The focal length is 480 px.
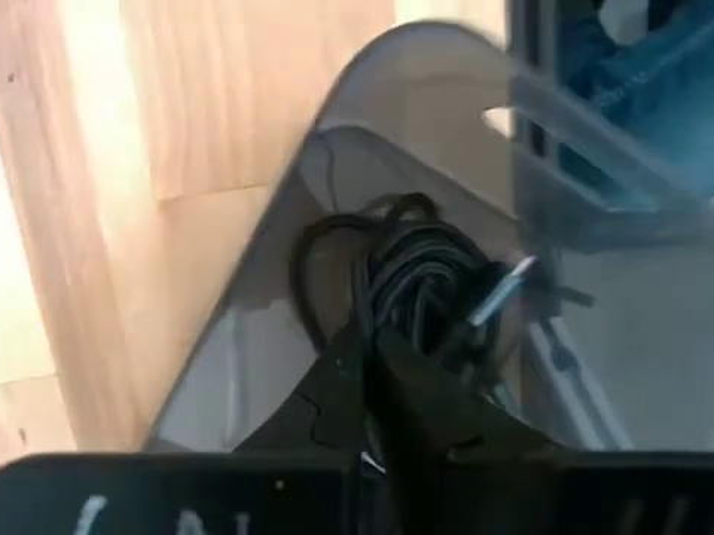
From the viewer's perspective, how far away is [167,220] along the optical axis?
0.172 meters

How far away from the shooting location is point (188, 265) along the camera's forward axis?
17.7 cm

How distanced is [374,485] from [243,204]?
109 mm

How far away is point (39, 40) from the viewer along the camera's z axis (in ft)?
0.492

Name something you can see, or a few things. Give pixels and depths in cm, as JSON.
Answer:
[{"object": "grey bin", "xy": [280, 283], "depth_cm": 18.9}]

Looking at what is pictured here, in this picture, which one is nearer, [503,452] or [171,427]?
[503,452]

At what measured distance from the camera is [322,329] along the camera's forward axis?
197 millimetres

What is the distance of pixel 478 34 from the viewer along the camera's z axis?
7.56 inches

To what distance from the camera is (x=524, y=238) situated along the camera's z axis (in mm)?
211

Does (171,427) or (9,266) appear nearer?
(9,266)

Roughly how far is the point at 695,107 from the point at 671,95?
0.81 inches

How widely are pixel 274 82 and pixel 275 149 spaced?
0.024 meters

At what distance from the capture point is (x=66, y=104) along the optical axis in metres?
0.155

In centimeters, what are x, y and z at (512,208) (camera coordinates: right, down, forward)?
(6.5, -2.5, 20.9)

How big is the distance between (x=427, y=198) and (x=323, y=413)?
141 mm

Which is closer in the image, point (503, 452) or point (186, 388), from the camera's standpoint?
point (503, 452)

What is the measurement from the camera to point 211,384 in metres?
0.189

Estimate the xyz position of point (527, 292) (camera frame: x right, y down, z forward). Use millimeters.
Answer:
(72, 11, 210)
